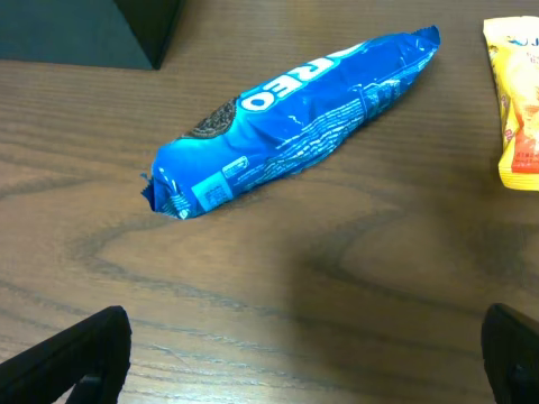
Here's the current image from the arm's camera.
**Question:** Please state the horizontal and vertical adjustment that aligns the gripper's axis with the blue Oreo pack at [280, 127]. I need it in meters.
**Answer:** Left: 0.012 meters, up: 0.026 meters.

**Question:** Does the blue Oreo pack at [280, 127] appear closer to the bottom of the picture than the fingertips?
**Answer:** No.

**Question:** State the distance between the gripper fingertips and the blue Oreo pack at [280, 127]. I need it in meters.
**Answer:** 0.124 meters.

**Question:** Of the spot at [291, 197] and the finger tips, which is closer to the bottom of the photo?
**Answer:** The finger tips.

